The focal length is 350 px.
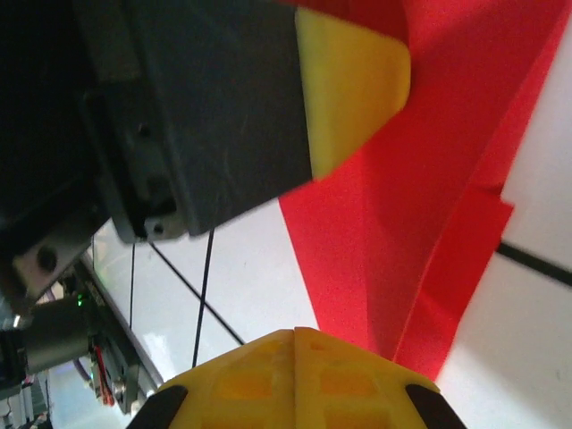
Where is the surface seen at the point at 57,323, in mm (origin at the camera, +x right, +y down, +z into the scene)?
(-208, 96, 319)

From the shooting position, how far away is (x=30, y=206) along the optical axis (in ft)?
0.211

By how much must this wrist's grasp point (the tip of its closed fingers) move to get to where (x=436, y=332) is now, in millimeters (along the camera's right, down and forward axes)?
(41, -2, 8)

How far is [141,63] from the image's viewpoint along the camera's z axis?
0.230 feet

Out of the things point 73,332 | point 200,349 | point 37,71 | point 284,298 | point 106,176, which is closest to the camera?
point 37,71

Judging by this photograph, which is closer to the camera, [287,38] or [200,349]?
[287,38]

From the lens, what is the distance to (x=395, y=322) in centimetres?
11.2

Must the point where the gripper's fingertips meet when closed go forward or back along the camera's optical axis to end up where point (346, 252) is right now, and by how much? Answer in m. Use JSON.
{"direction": "forward", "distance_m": 0.030}

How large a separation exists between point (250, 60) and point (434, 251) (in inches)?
2.75

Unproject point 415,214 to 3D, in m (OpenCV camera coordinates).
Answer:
(0.037, -0.001, 0.102)

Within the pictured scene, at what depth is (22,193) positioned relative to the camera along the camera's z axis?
63 mm

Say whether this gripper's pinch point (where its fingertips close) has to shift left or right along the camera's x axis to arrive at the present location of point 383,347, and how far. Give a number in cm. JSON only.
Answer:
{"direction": "right", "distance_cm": 3.0}

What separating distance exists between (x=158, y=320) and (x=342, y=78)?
0.232 metres

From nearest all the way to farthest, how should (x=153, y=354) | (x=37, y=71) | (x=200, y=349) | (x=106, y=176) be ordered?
1. (x=37, y=71)
2. (x=106, y=176)
3. (x=200, y=349)
4. (x=153, y=354)

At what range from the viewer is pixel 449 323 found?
0.323ft

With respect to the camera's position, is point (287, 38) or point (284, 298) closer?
point (287, 38)

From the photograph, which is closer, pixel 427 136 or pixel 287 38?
pixel 287 38

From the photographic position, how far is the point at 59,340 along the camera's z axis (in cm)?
31.6

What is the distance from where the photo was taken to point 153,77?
70 millimetres

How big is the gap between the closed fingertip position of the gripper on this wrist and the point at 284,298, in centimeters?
5.6

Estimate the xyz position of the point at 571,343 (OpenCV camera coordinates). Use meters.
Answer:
(0.065, 0.028, 0.079)

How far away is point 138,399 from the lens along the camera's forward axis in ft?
1.024

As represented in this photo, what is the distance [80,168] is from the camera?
7.9 cm

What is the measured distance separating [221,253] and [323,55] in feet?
0.421

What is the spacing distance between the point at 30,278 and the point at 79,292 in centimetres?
33.8

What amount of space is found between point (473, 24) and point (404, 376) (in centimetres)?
8.2

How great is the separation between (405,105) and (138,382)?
31.7cm
